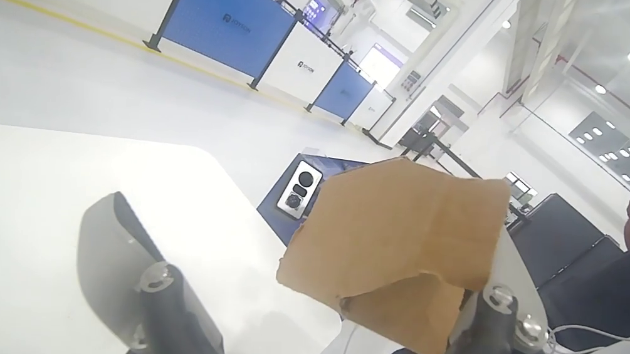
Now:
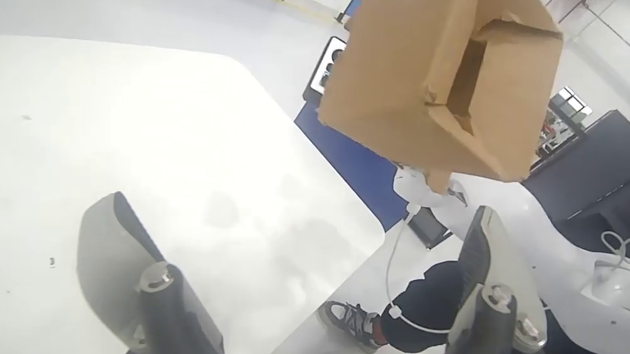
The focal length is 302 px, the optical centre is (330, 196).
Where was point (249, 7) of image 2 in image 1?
[226, 95]
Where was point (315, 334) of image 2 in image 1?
out of view
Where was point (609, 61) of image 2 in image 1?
[545, 149]
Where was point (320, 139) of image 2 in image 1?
[282, 226]
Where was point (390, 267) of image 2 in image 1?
[355, 353]
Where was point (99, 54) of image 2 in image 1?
[76, 146]
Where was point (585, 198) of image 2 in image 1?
[540, 275]
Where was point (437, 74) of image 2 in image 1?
[343, 236]
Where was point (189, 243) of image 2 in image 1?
hidden
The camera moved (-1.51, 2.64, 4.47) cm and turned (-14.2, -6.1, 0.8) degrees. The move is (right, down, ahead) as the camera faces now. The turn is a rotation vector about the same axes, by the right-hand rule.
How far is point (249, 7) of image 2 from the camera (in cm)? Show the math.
Same point in image 1: (226, 95)
Lens distortion: small
Without the rotation = (226, 95) rotated by (14.2, 6.1, -0.8) degrees = (249, 9)
Parallax in y = 9 - 7 = 2 px, too small to triangulate
Estimated depth: about 302.2 cm
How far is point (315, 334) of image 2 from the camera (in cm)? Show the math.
Same point in image 1: out of view, so can't triangulate
Estimated depth: about 118.3 cm
